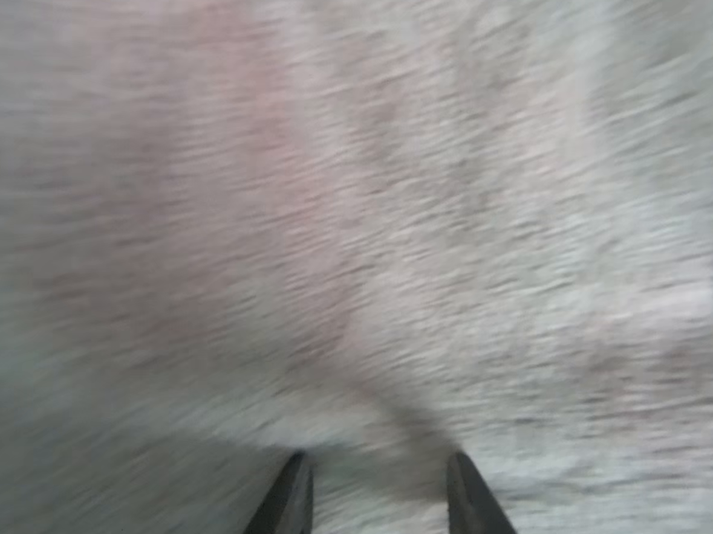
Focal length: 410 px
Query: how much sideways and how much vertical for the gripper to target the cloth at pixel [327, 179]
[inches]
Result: left: 0.4 inches; up: 2.3 inches
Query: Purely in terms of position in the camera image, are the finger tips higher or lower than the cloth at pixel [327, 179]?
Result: lower
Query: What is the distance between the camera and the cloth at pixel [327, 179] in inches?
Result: roughly 3.7 inches
